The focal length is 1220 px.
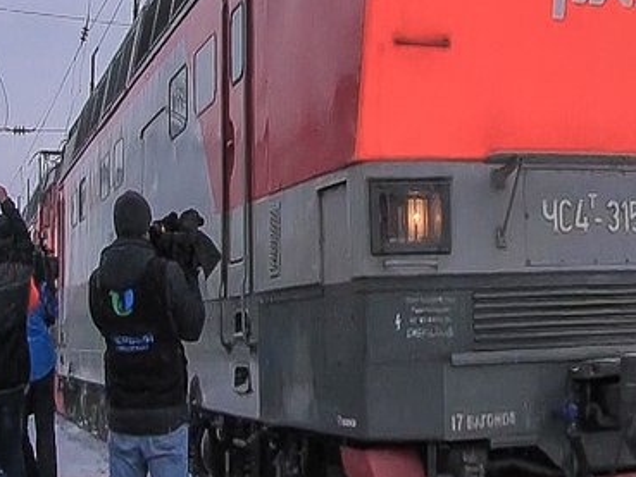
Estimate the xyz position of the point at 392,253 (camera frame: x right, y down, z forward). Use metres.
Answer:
(0.30, 0.06, 4.92)

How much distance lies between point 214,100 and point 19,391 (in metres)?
2.03

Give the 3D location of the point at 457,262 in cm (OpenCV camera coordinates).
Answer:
(57, 10, 500)

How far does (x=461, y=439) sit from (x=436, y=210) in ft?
3.07

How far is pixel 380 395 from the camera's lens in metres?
4.91

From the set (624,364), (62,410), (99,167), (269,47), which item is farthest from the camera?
(62,410)

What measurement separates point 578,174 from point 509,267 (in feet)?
1.75

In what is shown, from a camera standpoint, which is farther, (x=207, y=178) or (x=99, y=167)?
(x=99, y=167)

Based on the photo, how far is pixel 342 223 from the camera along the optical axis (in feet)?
16.7

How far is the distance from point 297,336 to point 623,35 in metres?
2.00

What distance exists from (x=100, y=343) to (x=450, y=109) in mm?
7696

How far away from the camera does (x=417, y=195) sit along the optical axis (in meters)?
4.98

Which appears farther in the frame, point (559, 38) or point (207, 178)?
point (207, 178)

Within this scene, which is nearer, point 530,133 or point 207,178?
point 530,133

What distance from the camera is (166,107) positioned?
8.87m

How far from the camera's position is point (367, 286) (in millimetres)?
4922

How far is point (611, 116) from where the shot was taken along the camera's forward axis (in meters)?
5.33

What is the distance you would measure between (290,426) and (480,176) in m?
1.55

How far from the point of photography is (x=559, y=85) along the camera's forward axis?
206 inches

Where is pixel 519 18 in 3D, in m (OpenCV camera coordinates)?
(0.86, -0.94, 5.16)

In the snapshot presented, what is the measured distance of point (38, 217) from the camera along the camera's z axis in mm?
22582

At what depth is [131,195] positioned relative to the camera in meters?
5.51

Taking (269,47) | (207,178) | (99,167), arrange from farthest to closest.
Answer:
(99,167)
(207,178)
(269,47)
